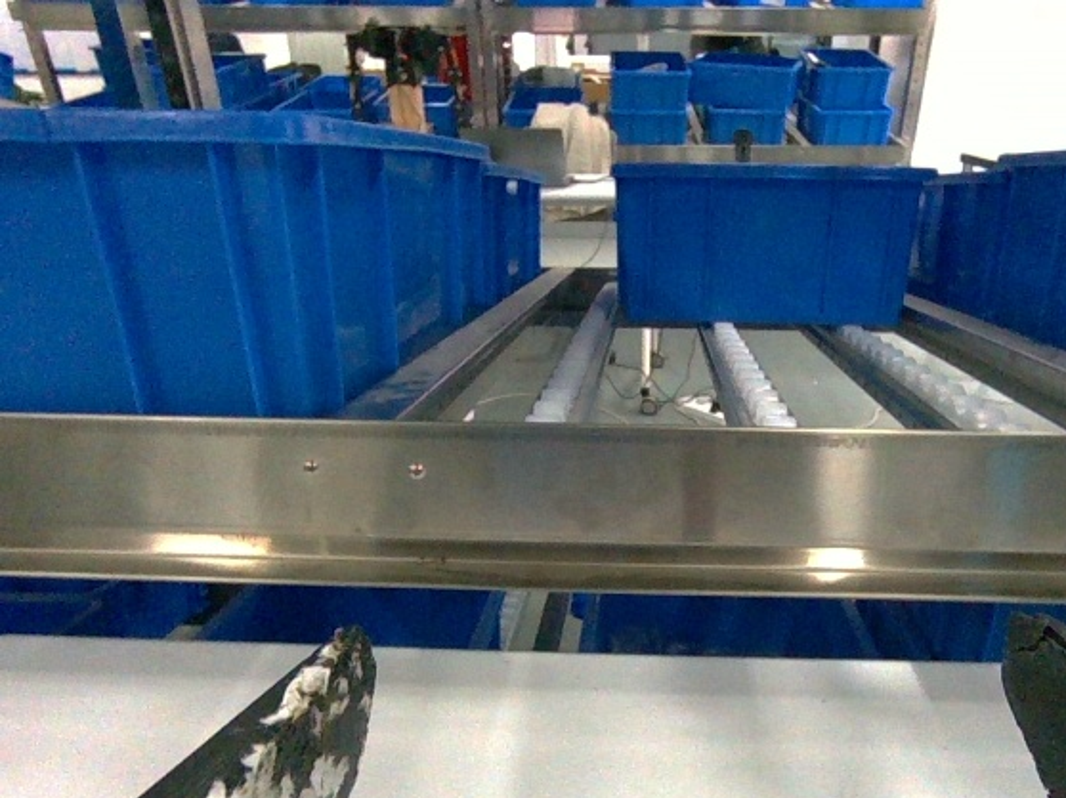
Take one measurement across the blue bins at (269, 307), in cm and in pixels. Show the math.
Actual size ~ 14.8 cm
Opposite edges: (268, 415), (272, 113)
Apparent size = sqrt((272 - 268)**2 + (415 - 113)**2) = 302 px
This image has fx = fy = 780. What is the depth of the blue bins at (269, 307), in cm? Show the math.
Depth = focal length * actual size / apparent size = 780 * 14.8 / 302 = 38.2 cm
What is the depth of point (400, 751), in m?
0.430
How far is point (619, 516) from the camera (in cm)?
40.8
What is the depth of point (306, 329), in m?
0.398
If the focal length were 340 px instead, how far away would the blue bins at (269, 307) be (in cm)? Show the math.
Depth = focal length * actual size / apparent size = 340 * 14.8 / 302 = 16.7 cm
